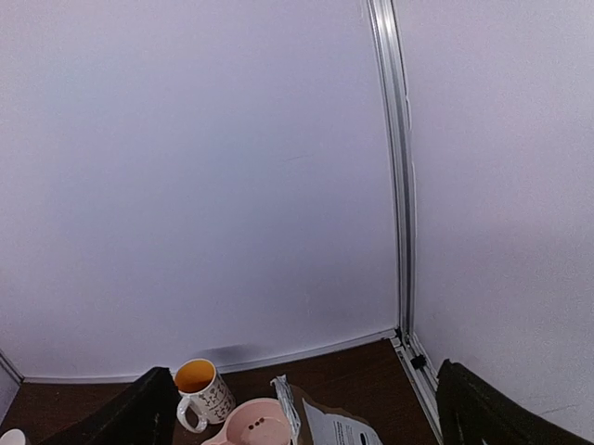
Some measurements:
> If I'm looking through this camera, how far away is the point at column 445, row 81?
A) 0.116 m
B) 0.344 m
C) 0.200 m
B)
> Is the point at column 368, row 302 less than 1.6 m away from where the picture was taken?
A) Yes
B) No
A)
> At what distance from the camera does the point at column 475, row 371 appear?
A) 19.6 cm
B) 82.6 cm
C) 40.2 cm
C)
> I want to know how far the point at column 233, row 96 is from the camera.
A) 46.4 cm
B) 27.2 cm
A)
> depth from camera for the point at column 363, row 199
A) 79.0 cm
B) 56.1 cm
B)
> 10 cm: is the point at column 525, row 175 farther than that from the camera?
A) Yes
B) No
A)
